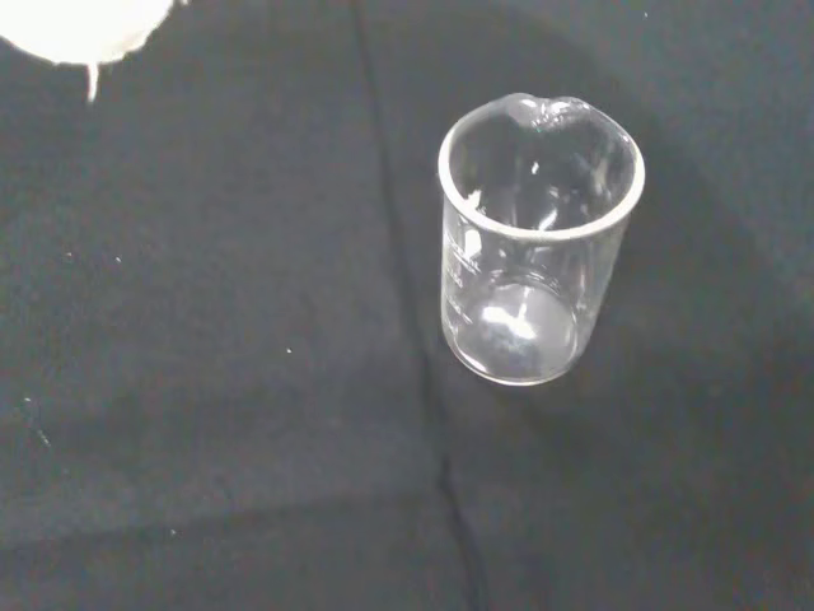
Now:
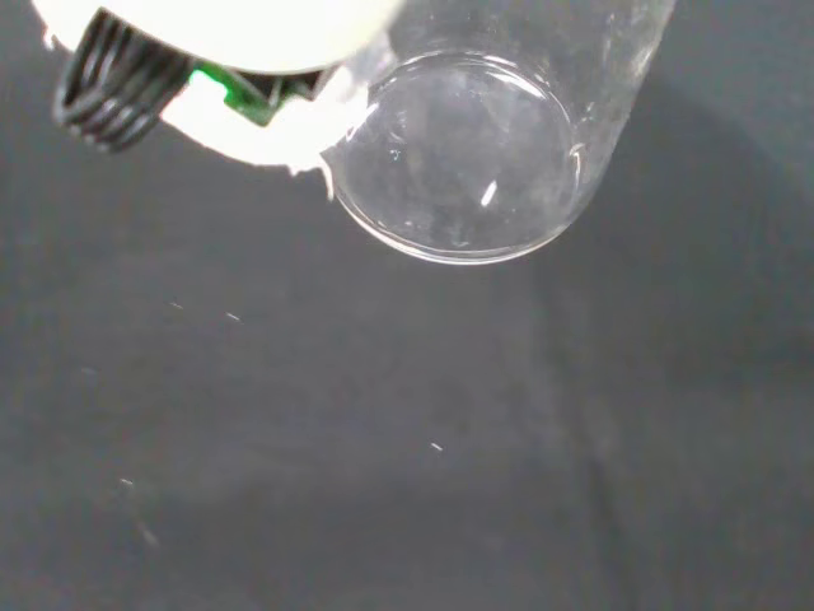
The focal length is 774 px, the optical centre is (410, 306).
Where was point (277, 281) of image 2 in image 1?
[156, 224]
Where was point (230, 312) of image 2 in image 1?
[115, 254]
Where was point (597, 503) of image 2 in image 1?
[423, 383]
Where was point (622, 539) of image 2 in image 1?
[442, 409]
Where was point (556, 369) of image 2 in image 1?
[397, 277]
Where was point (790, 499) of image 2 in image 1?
[590, 367]
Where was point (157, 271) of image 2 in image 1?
[52, 225]
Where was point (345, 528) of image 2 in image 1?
[209, 420]
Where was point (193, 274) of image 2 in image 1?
[84, 224]
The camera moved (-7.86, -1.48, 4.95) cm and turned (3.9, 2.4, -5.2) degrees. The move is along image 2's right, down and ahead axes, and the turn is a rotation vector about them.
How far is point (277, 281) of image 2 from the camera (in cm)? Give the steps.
Match in image 1: (156, 224)
Lens distortion: small
Corrected for the turn = (156, 224) rotated by (-3.9, -2.4, 5.2) degrees = (127, 252)
Parallax in x = 127 - 277 = -150 px
Pixels from centre = 127 - 410 = -283 px
Depth = (focal length * move right - pixels from centre * move ahead) / parallax = (774 * (-7.86) - (-283) * 4.95) / (-150) = (-6083.64 - (-1400.85)) / (-150) = -4682.79 / (-150) = 31.2 cm
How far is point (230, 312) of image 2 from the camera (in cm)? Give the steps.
Match in image 1: (115, 254)
Lens distortion: small
Corrected for the turn = (115, 254) rotated by (-3.9, -2.4, 5.2) degrees = (82, 278)
Parallax in x = 82 - 230 = -148 px
Pixels from centre = 82 - 410 = -328 px
Depth = (focal length * move right - pixels from centre * move ahead) / parallax = (774 * (-7.86) - (-328) * 4.95) / (-148) = (-6083.64 - (-1623.6)) / (-148) = -4460.04 / (-148) = 30.1 cm
